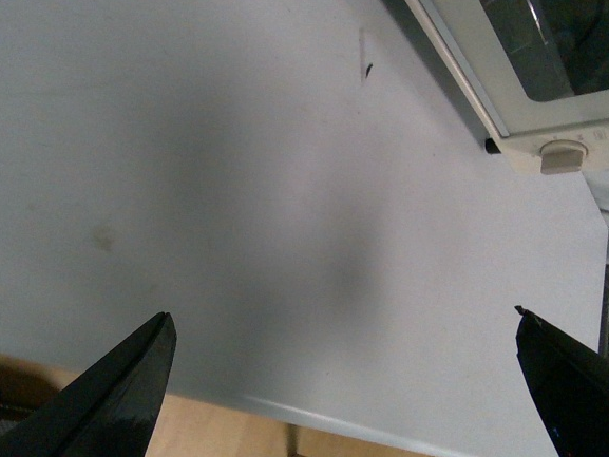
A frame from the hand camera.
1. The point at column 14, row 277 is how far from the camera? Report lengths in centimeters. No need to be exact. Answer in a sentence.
The distance from the camera to the point at column 14, row 277 is 14 cm.
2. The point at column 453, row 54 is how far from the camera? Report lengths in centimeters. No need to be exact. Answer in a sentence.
The distance from the camera to the point at column 453, row 54 is 31 cm.
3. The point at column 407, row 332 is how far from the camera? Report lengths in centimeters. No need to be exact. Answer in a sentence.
The distance from the camera to the point at column 407, row 332 is 32 cm.
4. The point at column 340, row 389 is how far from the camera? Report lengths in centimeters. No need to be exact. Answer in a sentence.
The distance from the camera to the point at column 340, row 389 is 26 cm.
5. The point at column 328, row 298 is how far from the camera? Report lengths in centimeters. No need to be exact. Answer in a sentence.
The distance from the camera to the point at column 328, row 298 is 26 cm.
